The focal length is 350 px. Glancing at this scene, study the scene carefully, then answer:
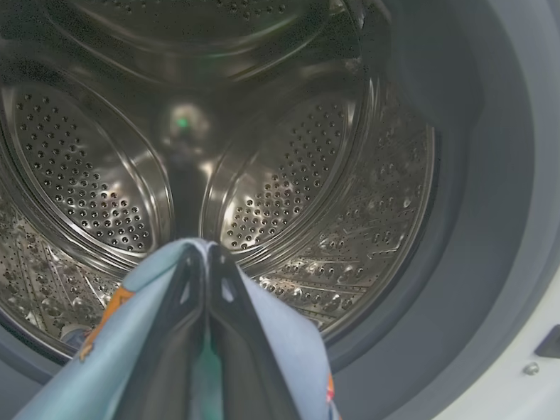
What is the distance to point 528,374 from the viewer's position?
205 mm

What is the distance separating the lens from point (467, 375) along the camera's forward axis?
186 millimetres

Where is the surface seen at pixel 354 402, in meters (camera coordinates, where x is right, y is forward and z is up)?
(0.045, 0.219, -0.117)

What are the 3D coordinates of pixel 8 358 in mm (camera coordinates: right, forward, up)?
(-168, 186, -93)

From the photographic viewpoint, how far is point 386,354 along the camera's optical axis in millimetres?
226

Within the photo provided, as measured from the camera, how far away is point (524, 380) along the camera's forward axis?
207 millimetres

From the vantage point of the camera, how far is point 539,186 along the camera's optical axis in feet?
0.50

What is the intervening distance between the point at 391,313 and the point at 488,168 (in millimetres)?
108

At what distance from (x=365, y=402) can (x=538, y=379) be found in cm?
9.3

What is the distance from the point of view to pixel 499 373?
200 millimetres

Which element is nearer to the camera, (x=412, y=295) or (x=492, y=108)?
(x=492, y=108)

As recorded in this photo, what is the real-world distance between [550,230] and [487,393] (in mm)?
103

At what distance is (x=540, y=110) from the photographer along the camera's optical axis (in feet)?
0.46

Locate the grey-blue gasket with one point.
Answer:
[471,159]

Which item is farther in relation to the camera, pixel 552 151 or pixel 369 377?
pixel 369 377

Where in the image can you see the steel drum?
[187, 88]

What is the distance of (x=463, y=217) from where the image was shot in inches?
8.02

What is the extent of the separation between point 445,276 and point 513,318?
0.04 meters
